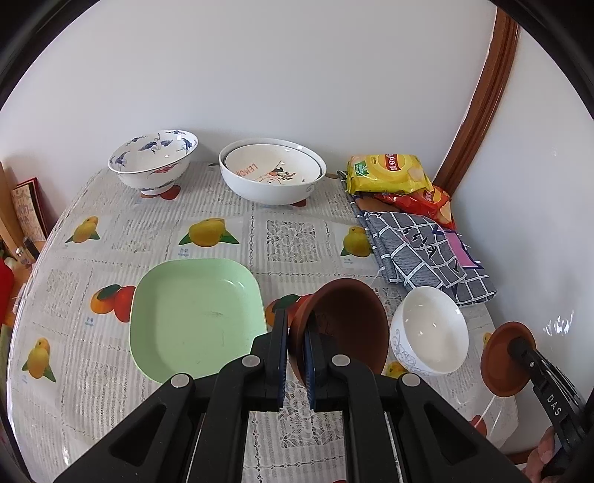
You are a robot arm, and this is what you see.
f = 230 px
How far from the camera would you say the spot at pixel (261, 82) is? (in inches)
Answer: about 14.1 in
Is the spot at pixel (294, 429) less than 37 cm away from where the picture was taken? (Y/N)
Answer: Y
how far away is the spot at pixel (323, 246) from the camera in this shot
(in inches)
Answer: about 14.2 in
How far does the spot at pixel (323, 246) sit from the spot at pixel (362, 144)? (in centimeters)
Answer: about 32.3 cm
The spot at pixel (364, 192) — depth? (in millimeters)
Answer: about 481 mm
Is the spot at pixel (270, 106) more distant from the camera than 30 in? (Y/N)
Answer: N
